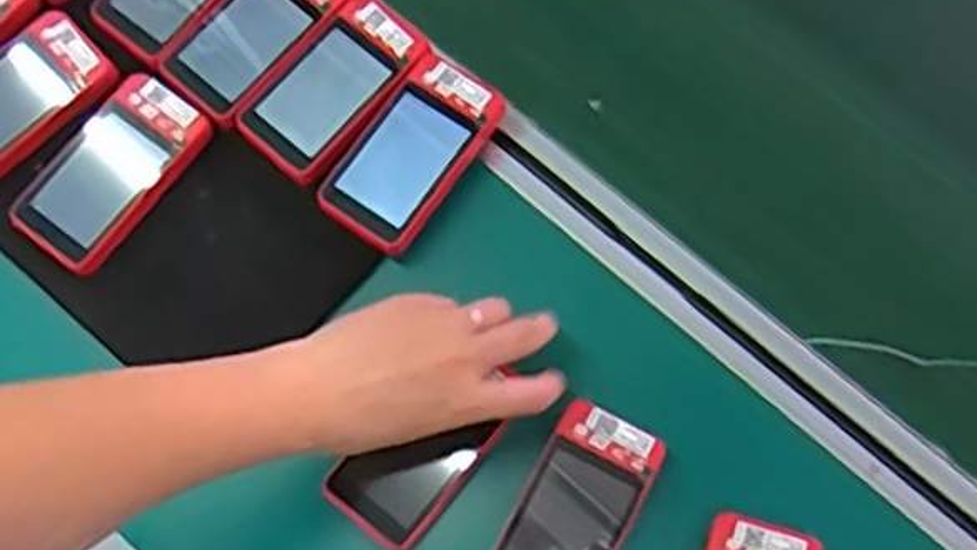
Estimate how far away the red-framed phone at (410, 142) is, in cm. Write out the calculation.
Edges: (471, 72), (351, 231)
True size parallel to the image plane ≈ 12.3 cm
Size in the image = √((471 − 351)² + (231 − 72)²) = 199 px
Focal length ≈ 1070 px
Distance = focal length × true size / size in the image = 1070 × 12.3 / 199 = 66.1 cm
